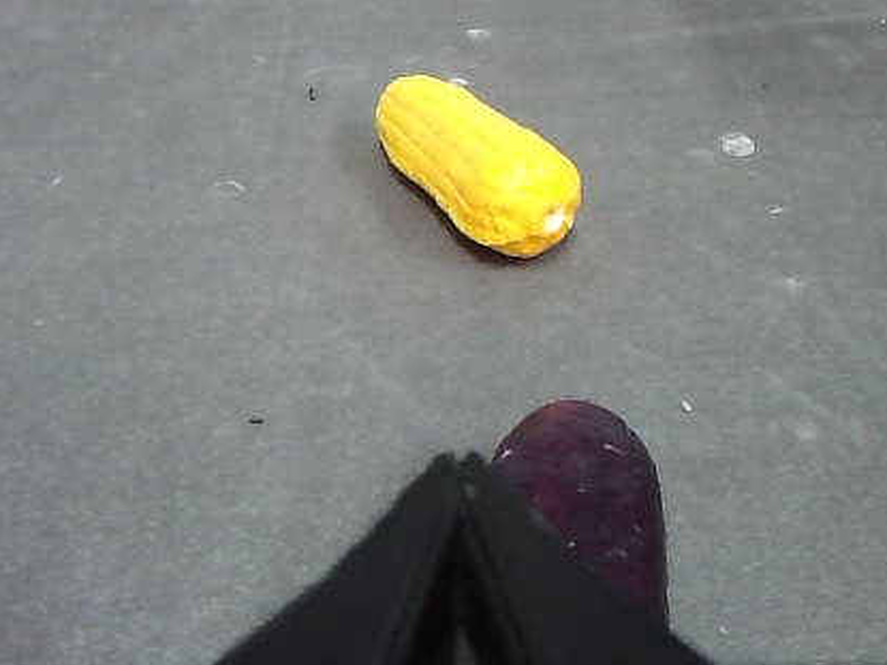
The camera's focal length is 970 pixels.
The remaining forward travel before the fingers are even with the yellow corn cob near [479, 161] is 25.0 cm.
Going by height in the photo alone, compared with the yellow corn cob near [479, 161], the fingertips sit lower.
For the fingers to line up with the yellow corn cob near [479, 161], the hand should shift 0.8 cm right.
